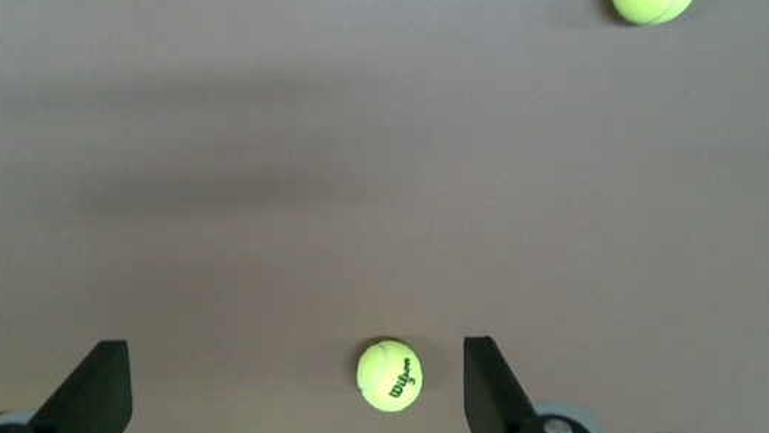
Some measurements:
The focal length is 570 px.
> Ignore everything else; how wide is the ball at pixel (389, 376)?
6.9 cm.
